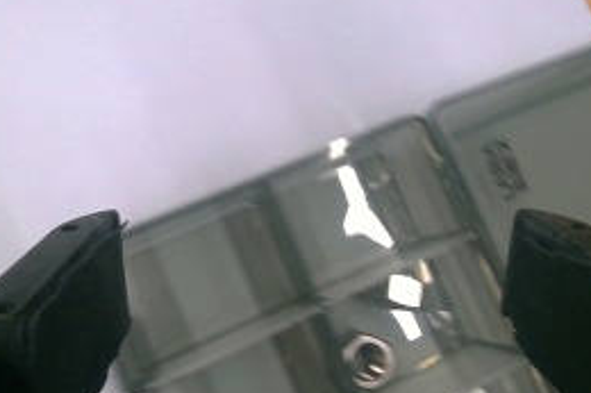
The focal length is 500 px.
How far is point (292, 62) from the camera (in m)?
0.224
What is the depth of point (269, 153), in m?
0.217
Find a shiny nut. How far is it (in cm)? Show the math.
Location: (367, 362)
Opposite edges: (359, 334), (381, 384)
Size in the image = sqrt((381 - 359)**2 + (384 - 334)**2) = 55 px
Actual size ~ 2.3 cm
Depth = focal length * actual size / size in the image = 500 * 2.3 / 55 = 20.9 cm
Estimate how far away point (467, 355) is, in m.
0.213
